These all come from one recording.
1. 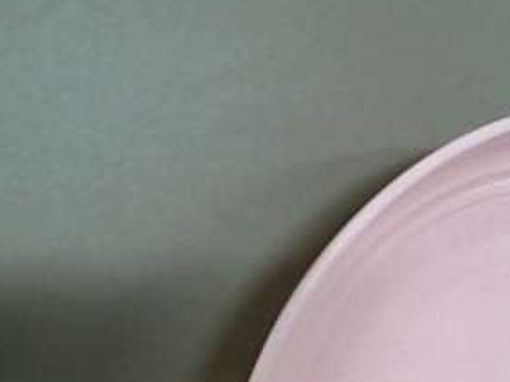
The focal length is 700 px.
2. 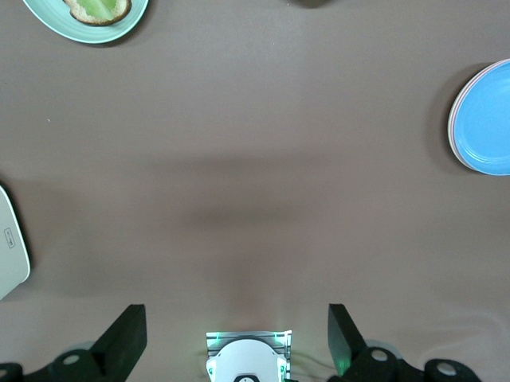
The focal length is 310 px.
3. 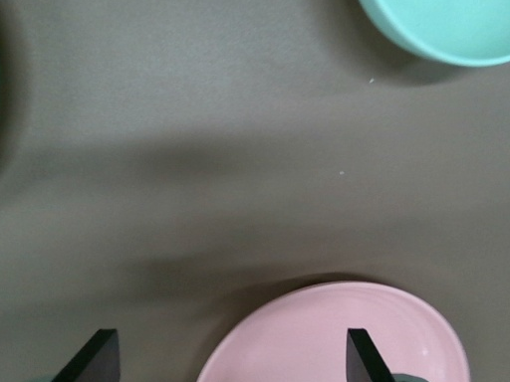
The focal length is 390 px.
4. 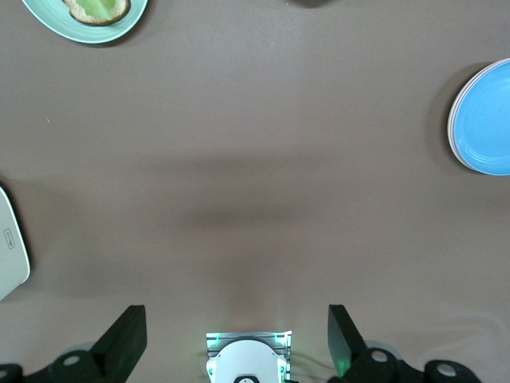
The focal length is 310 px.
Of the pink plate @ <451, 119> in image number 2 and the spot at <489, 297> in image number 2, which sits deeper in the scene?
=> spot at <489, 297> in image number 2
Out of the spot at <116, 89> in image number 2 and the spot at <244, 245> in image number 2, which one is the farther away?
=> spot at <244, 245> in image number 2
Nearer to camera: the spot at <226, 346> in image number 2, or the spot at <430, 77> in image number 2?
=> spot at <430, 77> in image number 2
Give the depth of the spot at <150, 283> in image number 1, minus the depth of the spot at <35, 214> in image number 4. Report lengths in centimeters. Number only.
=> -41.8
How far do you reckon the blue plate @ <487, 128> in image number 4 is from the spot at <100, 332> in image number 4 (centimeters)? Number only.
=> 89.6
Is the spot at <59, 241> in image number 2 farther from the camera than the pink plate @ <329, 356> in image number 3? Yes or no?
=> Yes
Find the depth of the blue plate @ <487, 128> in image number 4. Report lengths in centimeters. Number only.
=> 56.3
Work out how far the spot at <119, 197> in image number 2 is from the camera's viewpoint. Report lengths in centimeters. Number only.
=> 58.2
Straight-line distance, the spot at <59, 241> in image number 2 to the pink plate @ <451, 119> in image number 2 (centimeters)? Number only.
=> 77.7
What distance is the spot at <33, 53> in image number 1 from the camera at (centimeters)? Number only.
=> 16.1
